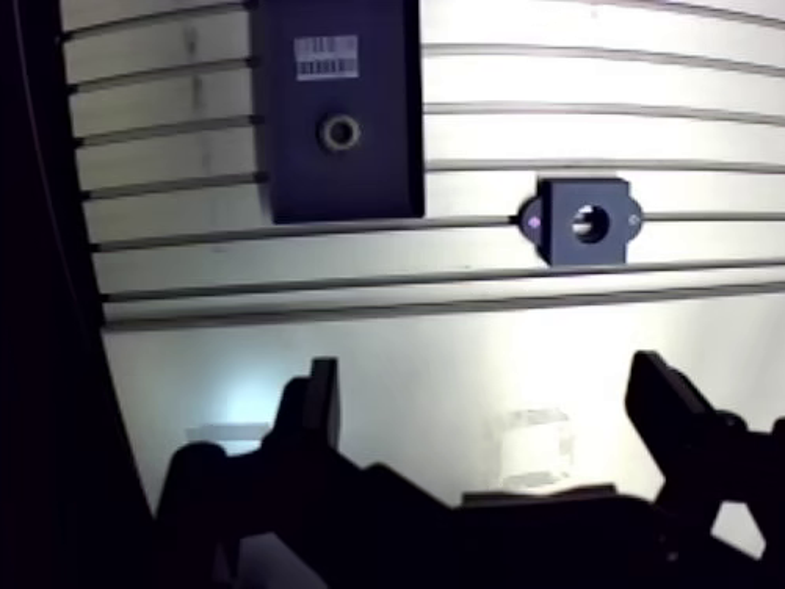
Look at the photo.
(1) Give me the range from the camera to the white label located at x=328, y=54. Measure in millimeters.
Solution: 459
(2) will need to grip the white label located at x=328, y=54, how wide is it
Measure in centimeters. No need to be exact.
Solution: 5
